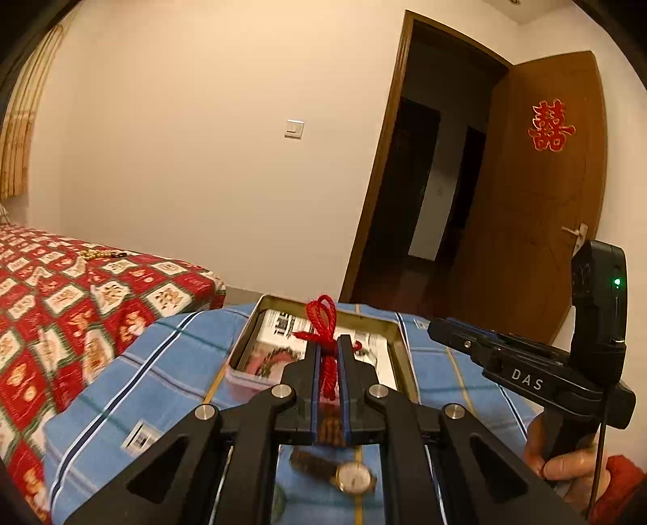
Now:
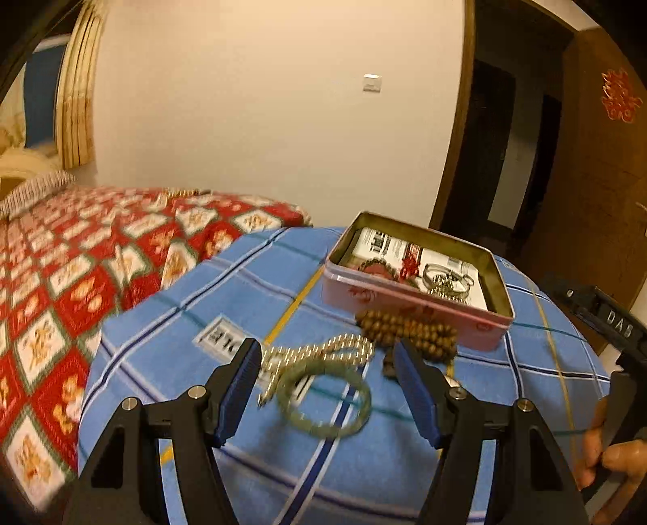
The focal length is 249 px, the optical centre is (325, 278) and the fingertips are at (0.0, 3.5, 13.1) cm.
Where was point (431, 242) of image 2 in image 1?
[337, 318]
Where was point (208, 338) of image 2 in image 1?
[134, 443]
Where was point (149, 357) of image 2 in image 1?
[90, 463]
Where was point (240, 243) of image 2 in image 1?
[151, 332]
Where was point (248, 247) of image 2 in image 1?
[158, 340]
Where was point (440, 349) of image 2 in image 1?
[344, 441]
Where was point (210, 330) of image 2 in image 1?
[134, 435]
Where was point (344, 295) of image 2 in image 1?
[248, 393]
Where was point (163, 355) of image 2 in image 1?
[102, 461]
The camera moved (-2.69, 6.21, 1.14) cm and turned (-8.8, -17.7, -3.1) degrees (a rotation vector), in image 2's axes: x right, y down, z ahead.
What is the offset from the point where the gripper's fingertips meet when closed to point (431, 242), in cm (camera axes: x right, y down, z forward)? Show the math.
Same point in image 1: (337, 318)
Lens distortion: too large to triangulate
Estimated depth ~ 33.2 cm
Right of the camera ~ 15.2 cm
Down from the camera ~ -5.2 cm
Offset = (right, down, depth) - fingertips = (15.2, -5.2, 33.2) - (0.0, 3.5, 13.1) = (15.2, -8.7, 20.1) cm
Between the fingers? no
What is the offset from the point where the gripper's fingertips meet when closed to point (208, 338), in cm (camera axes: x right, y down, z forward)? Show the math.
Same point in image 1: (134, 443)
Lens distortion: too large to triangulate
Estimated depth ~ 18.4 cm
Right of the camera ~ -9.6 cm
Down from the camera ~ 4.9 cm
Offset = (right, down, depth) - fingertips = (-9.6, 4.9, 18.4) - (0.0, 3.5, 13.1) = (-9.6, 1.4, 5.3) cm
Between the fingers? no
